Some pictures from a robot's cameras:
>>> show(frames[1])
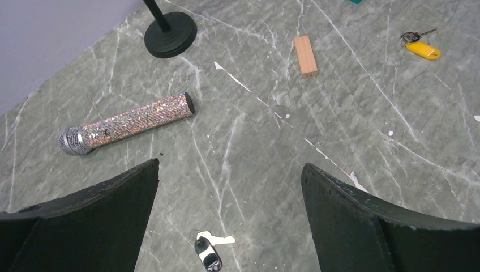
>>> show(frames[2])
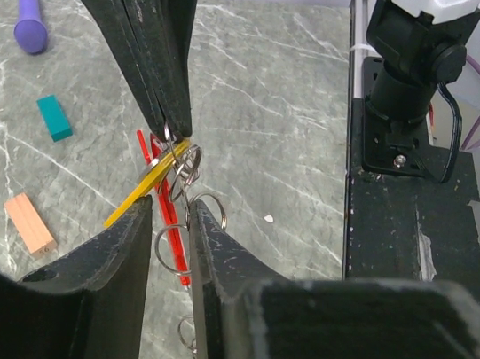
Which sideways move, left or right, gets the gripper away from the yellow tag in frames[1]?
Left
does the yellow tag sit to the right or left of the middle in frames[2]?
Left
